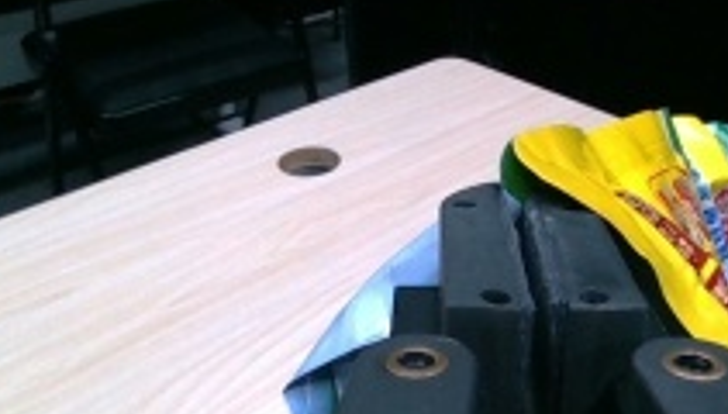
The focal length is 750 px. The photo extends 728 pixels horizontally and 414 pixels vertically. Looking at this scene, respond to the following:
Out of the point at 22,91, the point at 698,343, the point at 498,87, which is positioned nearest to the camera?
the point at 698,343

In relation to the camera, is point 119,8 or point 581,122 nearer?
point 581,122

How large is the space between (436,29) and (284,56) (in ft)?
1.764

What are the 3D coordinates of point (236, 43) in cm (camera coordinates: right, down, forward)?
(-21.9, -28.8, 138.7)

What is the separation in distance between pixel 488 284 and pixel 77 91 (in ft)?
4.166

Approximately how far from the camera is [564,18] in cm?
147.3

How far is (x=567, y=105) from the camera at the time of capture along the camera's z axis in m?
0.680

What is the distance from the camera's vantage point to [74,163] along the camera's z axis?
1.525 meters

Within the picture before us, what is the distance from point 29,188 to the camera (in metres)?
1.837

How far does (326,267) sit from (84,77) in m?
0.916

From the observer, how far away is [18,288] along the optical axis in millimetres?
490

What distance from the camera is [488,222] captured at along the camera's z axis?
10.9cm

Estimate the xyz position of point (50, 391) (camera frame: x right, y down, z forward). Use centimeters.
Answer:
(-16.2, 9.7, 41.1)

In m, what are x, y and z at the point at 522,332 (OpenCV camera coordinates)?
(0.018, 0.014, 0.083)

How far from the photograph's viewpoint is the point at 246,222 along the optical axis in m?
0.539

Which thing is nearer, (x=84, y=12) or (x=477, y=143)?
(x=477, y=143)

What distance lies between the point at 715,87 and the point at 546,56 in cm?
38.5

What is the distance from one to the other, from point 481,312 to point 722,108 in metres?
1.325

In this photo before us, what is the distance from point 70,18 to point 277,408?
1352 mm

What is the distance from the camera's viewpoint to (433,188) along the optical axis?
1.859 feet

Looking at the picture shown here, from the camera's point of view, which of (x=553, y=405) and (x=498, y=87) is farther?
(x=498, y=87)

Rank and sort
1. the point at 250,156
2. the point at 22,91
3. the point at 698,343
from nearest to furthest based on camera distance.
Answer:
the point at 698,343, the point at 250,156, the point at 22,91

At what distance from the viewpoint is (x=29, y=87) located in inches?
81.13
